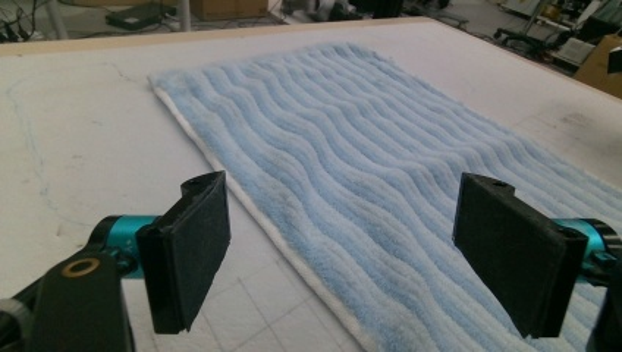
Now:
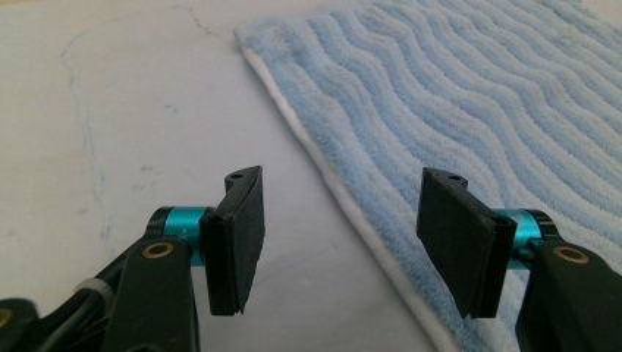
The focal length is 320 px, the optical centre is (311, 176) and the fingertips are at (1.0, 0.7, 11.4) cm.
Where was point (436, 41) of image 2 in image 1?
[294, 83]
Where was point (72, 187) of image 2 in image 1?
[17, 168]
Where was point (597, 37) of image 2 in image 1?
[402, 82]
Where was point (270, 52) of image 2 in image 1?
[173, 89]
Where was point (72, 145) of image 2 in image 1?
[16, 145]
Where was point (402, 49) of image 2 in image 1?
[267, 86]
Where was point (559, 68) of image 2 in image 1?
[372, 97]
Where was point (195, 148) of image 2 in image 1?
[115, 145]
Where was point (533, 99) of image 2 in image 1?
[351, 112]
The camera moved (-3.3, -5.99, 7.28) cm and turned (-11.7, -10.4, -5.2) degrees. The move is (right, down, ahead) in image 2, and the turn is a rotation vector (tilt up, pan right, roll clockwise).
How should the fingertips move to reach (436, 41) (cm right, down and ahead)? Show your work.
Match in image 1: (294, 83)
Lens distortion: small
Corrected for the turn = (294, 83) rotated by (11.7, 10.4, 5.2) degrees = (366, 7)
Shift in x = 366 - 436 = -70 px
Pixels from centre = 366 - 311 = 55 px
Depth = (focal length * move right - pixels from centre * move ahead) / shift = (320 * (-3.3) - 55 * 7.28) / (-70) = (-1056 - 400.4) / (-70) = -1456.4 / (-70) = 20.8 cm
Right of the camera ~ 8.3 cm
Down from the camera ~ -8.9 cm
Offset = (right, down, depth) - fingertips = (8.3, -8.9, 20.8) - (1.0, 0.7, 11.4) = (7.3, -9.6, 9.4) cm
If I closed now, would that point be between the fingertips? no
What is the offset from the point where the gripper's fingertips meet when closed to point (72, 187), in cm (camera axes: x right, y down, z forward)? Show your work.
Match in image 1: (17, 168)
Lens distortion: small
Corrected for the turn = (17, 168) rotated by (11.7, 10.4, 5.2) degrees = (107, 85)
Shift in y = 85 - 187 = -102 px
Pixels from centre = 85 - 176 = -91 px
Depth = (focal length * move down - pixels from centre * move ahead) / shift = (320 * (-5.99) - (-91) * 7.28) / (-102) = (-1916.8 - (-662.48)) / (-102) = -1254.32 / (-102) = 12.3 cm
Right of the camera = (x - centre x) * depth / focal length = (72 - 311) * 12.3 / 320 = -9.2 cm
Down from the camera = (y - centre y) * depth / focal length = (187 - 176) * 12.3 / 320 = 0.4 cm
Offset = (right, down, depth) - fingertips = (-9.2, 0.4, 12.3) - (1.0, 0.7, 11.4) = (-10.2, -0.3, 0.9) cm
If I closed now, would that point be between the fingertips? no
